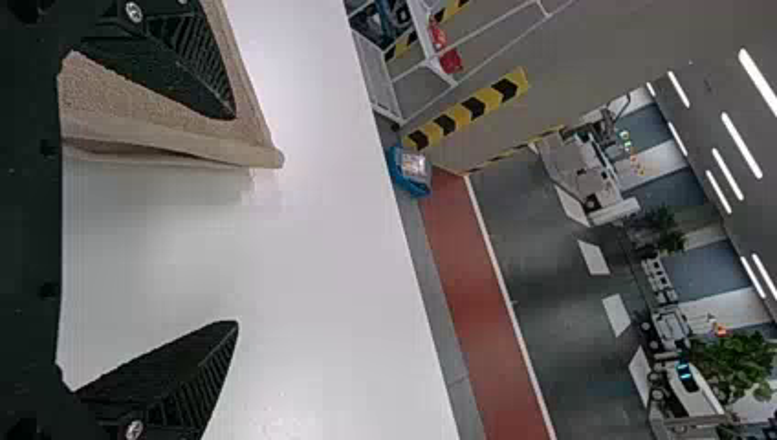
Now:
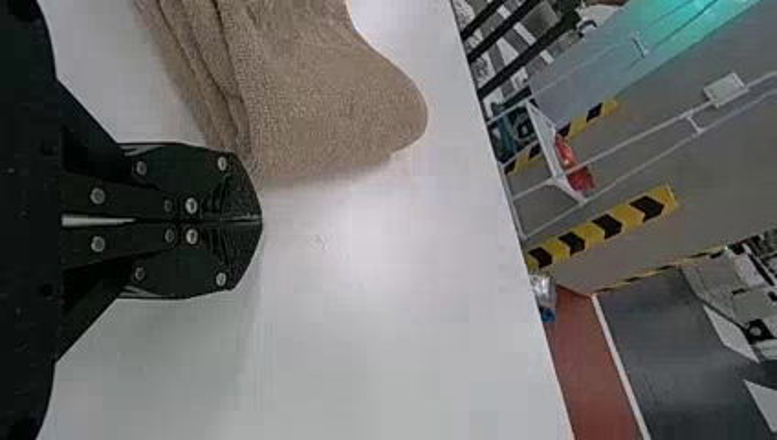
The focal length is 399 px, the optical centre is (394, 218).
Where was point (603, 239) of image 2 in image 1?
[470, 120]
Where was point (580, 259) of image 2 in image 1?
[451, 140]
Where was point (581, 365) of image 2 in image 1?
[453, 233]
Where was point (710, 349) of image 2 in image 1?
[555, 218]
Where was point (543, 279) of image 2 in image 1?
[420, 159]
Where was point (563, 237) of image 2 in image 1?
[437, 119]
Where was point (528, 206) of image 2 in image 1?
[407, 90]
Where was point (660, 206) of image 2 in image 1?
[515, 87]
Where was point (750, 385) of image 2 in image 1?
[581, 244]
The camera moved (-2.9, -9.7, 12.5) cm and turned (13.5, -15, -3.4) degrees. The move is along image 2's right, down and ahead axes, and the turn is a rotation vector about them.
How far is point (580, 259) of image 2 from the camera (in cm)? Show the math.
Match in image 1: (451, 140)
Lens distortion: small
Without the rotation = (451, 140) rotated by (-13.5, 15, 3.4) degrees = (565, 240)
Disparity in y = 240 - 259 = -19 px
Pixels from centre = 240 - 218 = 22 px
Depth = (focal length * move down - pixels from centre * move ahead) / disparity = (399 * (-9.7) - 22 * 12.5) / (-19) = (-3870.3 - 275) / (-19) = -4145.3 / (-19) = 218.2 cm
